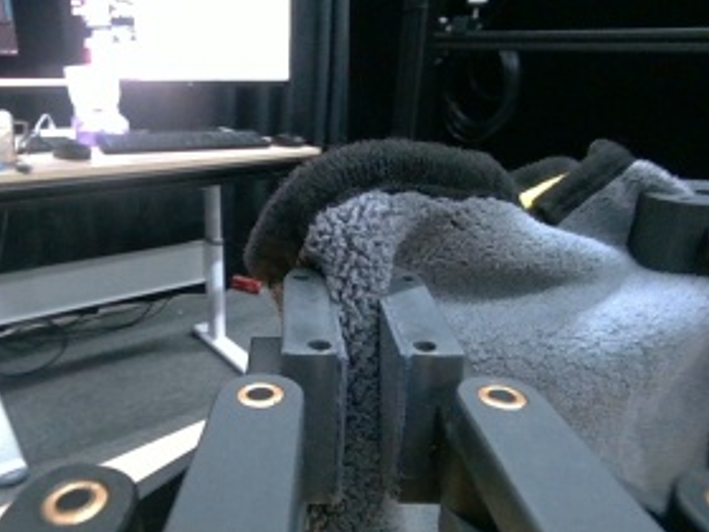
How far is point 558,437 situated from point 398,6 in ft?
5.100

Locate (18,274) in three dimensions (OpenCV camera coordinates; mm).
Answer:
(-928, 24, 1426)

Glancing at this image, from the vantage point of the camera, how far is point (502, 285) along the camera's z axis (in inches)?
5.51

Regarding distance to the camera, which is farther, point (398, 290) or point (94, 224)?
point (94, 224)

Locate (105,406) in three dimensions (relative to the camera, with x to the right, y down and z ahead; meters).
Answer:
(-0.713, 0.402, 1.492)

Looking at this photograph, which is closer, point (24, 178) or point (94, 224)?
point (24, 178)

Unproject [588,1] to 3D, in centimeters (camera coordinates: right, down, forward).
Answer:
(48.9, -55.8, 122.8)

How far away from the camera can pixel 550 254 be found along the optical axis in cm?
14.7

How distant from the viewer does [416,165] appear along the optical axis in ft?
0.400

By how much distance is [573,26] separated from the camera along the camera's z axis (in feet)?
4.148

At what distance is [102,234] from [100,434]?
781 mm

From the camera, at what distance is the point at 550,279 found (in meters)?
0.149

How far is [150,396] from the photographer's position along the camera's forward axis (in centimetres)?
156.5

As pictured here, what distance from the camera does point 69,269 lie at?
1.512m

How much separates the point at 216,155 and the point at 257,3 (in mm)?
633

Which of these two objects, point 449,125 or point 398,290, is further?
point 449,125

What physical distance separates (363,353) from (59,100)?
5.352 ft

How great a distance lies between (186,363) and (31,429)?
502 mm

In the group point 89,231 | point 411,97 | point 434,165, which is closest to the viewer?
point 434,165

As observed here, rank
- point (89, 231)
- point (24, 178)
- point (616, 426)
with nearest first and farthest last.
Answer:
point (616, 426) < point (24, 178) < point (89, 231)

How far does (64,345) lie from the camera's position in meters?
1.774

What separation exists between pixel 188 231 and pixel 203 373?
0.564 metres

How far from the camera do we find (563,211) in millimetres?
191
